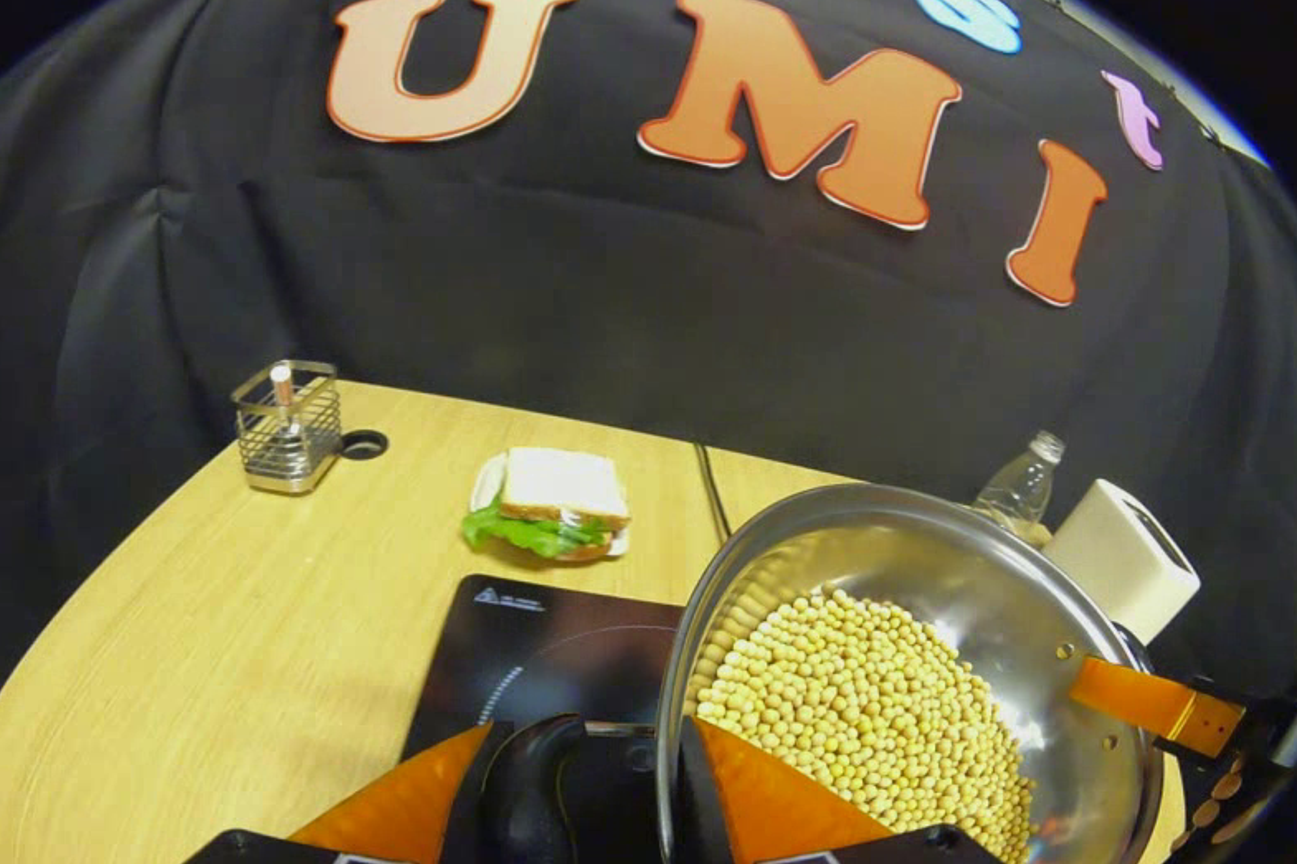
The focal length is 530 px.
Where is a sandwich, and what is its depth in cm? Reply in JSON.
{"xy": [547, 501], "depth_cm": 45.1}
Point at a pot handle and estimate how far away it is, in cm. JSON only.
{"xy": [532, 861], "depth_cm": 8.4}
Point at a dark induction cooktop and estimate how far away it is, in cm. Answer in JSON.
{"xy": [547, 650], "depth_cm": 30.8}
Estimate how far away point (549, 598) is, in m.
0.35
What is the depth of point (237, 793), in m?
0.20
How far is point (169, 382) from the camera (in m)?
0.56
